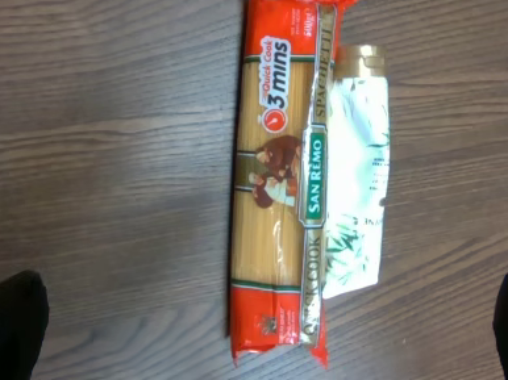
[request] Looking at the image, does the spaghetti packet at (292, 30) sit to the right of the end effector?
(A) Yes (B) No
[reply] (A) Yes
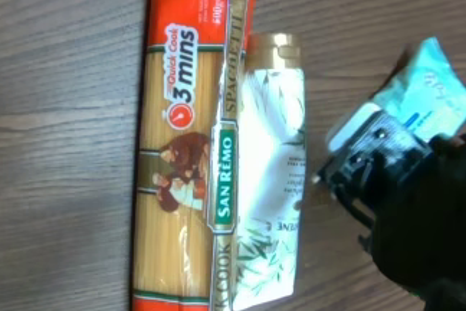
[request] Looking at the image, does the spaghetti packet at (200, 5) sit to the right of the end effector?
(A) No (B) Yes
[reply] (B) Yes
